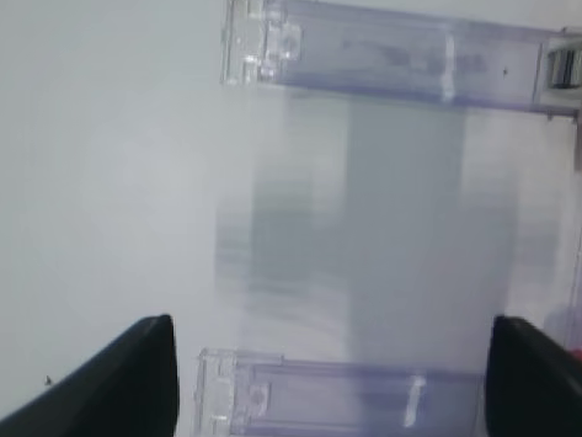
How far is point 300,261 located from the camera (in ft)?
0.856

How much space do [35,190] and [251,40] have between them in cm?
10.7

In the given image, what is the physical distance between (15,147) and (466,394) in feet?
0.720

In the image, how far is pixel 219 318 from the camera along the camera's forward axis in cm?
26.4

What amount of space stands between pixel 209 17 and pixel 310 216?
9.1cm

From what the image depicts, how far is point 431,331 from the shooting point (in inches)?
10.51

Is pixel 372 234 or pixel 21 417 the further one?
pixel 372 234

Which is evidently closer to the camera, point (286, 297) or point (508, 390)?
point (508, 390)

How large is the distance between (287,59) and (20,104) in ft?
0.354

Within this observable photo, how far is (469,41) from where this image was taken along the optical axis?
0.247 metres

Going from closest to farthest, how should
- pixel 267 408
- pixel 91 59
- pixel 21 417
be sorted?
1. pixel 21 417
2. pixel 91 59
3. pixel 267 408

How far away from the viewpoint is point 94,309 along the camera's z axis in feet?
0.859

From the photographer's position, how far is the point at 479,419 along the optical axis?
27.2cm

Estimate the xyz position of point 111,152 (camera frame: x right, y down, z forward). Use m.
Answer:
(-0.073, -0.027, 0.252)

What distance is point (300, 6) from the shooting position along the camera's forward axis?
245 millimetres

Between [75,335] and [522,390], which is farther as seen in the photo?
[75,335]

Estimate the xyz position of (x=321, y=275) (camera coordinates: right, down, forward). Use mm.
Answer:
(13, 25, 262)

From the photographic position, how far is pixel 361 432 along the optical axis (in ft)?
0.895

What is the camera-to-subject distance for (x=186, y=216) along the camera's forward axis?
25.7cm

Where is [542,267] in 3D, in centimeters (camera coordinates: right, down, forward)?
(11.1, 2.2, 26.3)

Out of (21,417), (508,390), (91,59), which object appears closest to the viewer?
(21,417)

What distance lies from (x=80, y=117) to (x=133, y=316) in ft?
0.280

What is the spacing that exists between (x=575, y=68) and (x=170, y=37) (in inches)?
6.22
